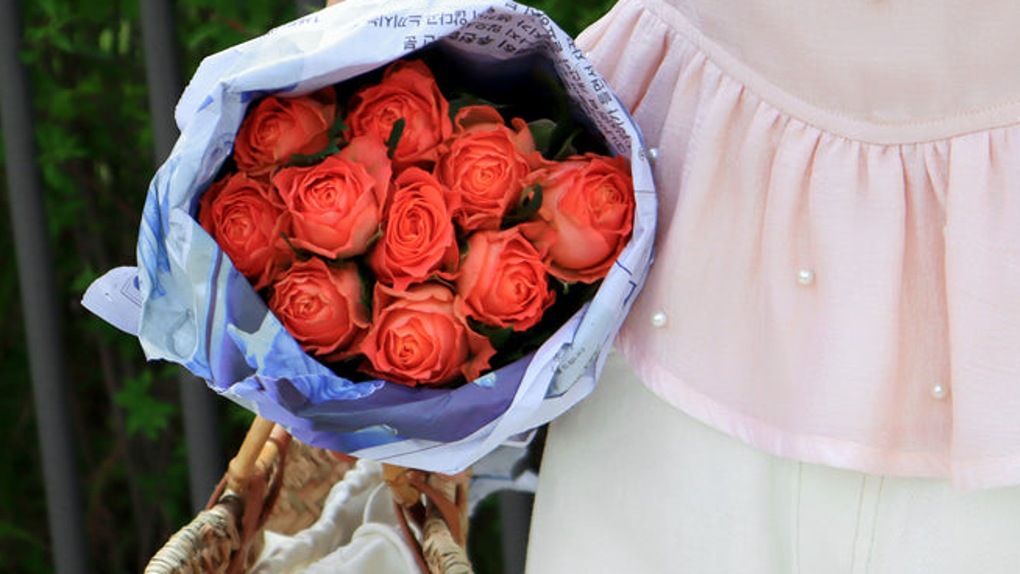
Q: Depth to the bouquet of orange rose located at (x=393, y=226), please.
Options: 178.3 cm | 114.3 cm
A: 114.3 cm
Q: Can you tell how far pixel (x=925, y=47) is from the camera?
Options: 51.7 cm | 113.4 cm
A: 113.4 cm
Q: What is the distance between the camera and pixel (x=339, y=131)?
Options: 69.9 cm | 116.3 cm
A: 116.3 cm
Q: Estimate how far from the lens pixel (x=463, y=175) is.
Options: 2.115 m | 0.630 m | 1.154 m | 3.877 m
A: 1.154 m
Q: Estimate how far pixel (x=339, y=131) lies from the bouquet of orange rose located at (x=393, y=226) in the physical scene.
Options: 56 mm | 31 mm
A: 56 mm
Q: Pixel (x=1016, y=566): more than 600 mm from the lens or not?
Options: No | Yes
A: Yes
